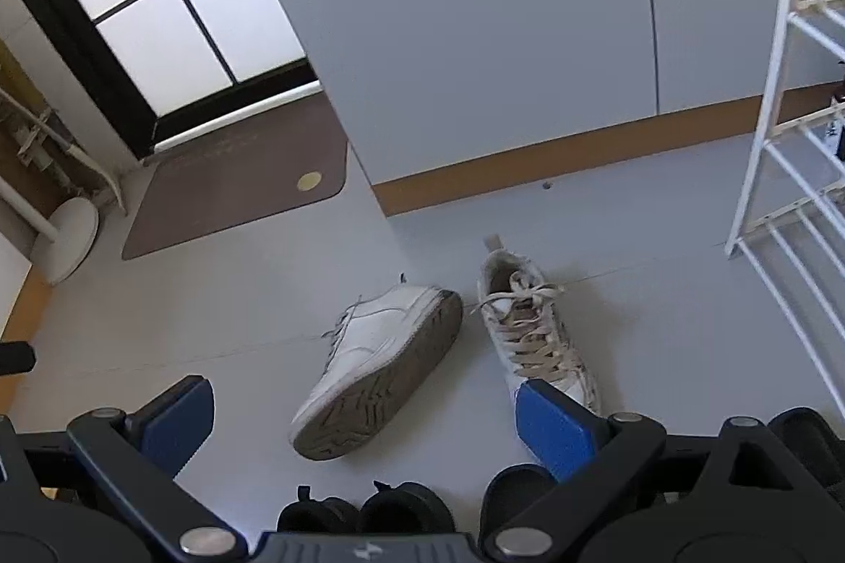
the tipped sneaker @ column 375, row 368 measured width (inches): 5.1
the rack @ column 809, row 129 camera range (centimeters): 47.6
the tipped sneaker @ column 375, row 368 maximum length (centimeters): 27.9
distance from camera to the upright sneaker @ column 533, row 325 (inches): 24.0
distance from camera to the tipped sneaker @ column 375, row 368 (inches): 25.5
